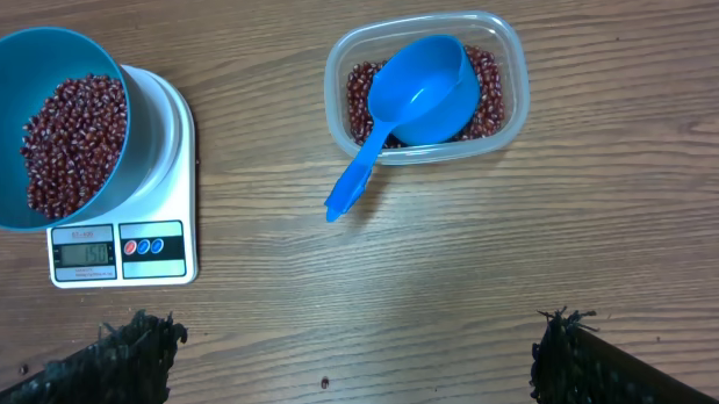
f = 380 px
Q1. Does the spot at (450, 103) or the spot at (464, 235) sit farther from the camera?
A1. spot at (464, 235)

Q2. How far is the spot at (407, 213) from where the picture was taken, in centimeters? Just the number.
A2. 36

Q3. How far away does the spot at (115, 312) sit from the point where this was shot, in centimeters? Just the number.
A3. 38

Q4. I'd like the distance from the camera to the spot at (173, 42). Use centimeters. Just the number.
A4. 41

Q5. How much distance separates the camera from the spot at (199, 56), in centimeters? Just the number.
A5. 40

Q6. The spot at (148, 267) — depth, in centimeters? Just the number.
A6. 37

